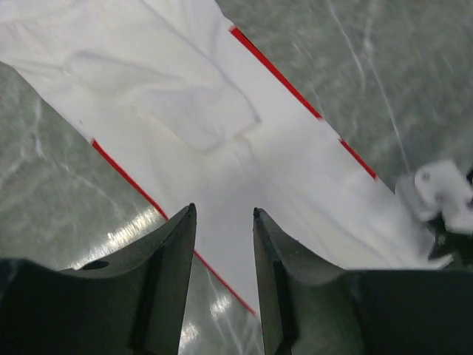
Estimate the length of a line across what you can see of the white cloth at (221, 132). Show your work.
Real span ≈ 20.6 cm
Edge pixels: (156, 199), (275, 78)
Span in the image = √((275 - 156)² + (199 - 78)²) = 170 px
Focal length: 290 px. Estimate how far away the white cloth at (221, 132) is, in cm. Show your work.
Depth = focal length × real span / span in the image = 290 × 20.6 / 170 = 35.1 cm
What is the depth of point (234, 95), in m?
0.350
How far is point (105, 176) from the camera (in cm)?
31.4
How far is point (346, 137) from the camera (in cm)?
37.1
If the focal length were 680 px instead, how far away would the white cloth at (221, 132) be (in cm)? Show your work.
Depth = focal length × real span / span in the image = 680 × 20.6 / 170 = 82.4 cm
